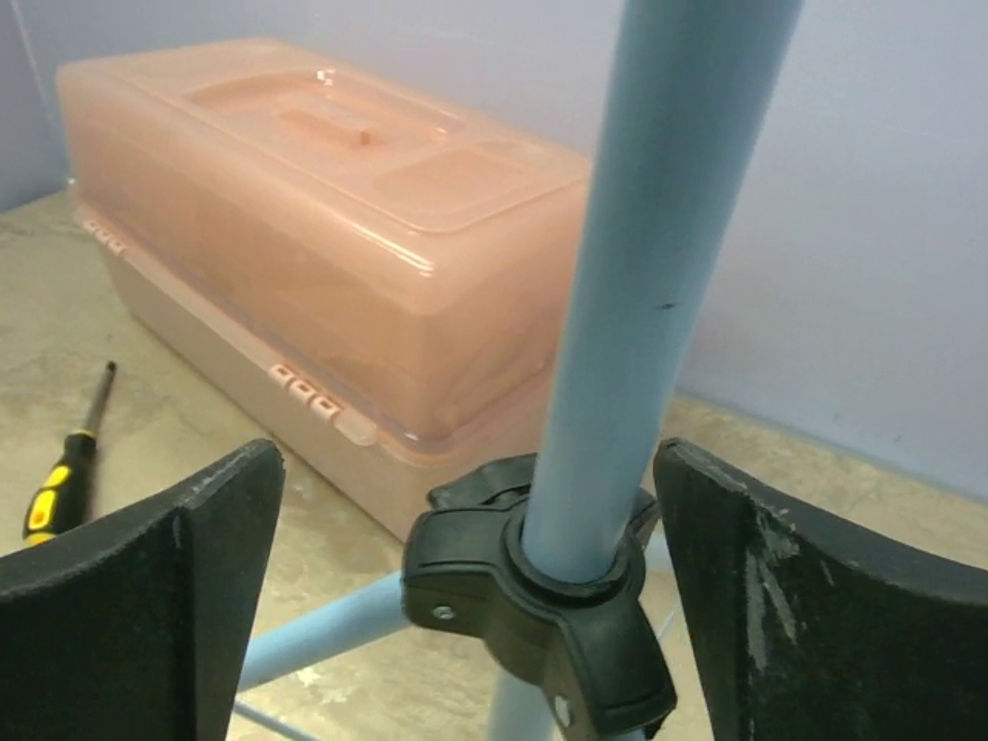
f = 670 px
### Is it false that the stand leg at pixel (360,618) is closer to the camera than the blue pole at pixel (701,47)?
yes

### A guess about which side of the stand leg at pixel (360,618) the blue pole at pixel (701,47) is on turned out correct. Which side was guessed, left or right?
right

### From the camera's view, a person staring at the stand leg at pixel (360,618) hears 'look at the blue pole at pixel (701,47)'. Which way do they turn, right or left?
right

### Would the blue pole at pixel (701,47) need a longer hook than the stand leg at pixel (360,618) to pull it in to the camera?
no

